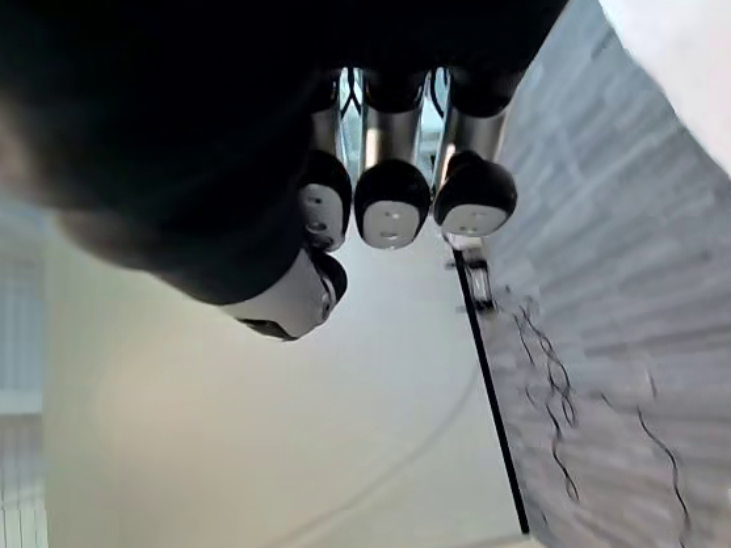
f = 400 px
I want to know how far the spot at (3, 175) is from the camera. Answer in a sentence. I'd estimate 2.5 inches.
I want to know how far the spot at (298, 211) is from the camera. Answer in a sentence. I'd estimate 3.8 inches.
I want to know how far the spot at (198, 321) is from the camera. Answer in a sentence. I'd estimate 101.1 inches.
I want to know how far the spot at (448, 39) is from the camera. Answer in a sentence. I'd estimate 3.0 inches.
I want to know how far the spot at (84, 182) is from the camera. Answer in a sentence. I'd estimate 2.5 inches.
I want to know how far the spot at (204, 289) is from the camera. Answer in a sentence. I'd estimate 4.0 inches.
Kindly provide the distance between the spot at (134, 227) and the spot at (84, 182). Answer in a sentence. It's about 0.5 inches.
